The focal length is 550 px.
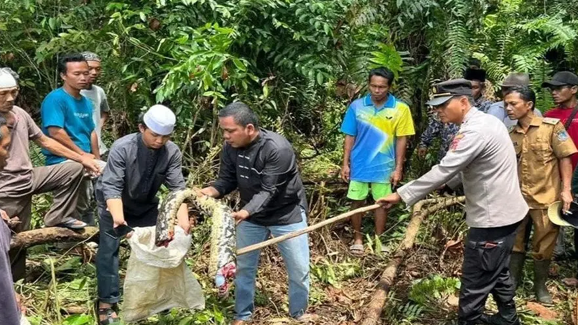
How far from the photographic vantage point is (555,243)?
4.79 meters

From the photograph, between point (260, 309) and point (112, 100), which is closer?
point (260, 309)

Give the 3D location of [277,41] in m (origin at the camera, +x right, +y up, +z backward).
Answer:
(-0.12, 1.39, -6.32)

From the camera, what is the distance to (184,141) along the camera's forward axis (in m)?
6.21

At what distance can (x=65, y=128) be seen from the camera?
5.06 metres

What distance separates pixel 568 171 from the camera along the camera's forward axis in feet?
15.2

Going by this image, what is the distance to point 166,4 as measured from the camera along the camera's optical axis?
239 inches

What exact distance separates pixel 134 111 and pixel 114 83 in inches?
15.1

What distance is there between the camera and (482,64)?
22.0ft

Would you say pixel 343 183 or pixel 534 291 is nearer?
pixel 534 291

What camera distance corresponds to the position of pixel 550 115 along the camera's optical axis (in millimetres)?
5539

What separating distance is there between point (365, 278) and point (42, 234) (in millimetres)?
2991

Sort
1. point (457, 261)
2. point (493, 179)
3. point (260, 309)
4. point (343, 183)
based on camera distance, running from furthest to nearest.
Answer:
point (343, 183), point (457, 261), point (260, 309), point (493, 179)

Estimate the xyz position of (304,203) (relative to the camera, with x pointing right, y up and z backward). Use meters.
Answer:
(0.13, -0.34, -4.50)

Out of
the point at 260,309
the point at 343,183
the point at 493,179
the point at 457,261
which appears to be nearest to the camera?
the point at 493,179

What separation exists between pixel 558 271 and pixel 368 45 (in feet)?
10.6

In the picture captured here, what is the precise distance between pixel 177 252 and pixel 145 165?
0.75 metres

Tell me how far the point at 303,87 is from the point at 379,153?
4.97 feet

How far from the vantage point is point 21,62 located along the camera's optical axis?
7111 millimetres

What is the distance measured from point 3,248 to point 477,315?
3.29 meters

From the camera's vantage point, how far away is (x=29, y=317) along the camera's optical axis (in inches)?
164

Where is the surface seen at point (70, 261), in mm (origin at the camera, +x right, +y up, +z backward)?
(-2084, -948, -5253)

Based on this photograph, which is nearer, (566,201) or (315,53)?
(566,201)
